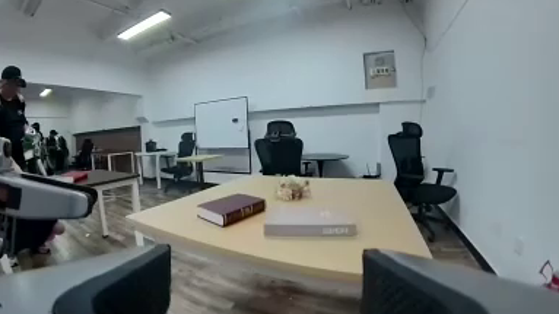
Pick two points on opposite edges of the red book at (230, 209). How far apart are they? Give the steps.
Real span ~ 24.4 cm
Endpoints: (201, 218), (264, 200)
Apparent span = sqrt((264 - 201)**2 + (218 - 200)**2) = 66 px
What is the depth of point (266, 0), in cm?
315.5
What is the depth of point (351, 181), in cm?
128.1
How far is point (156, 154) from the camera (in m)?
4.29
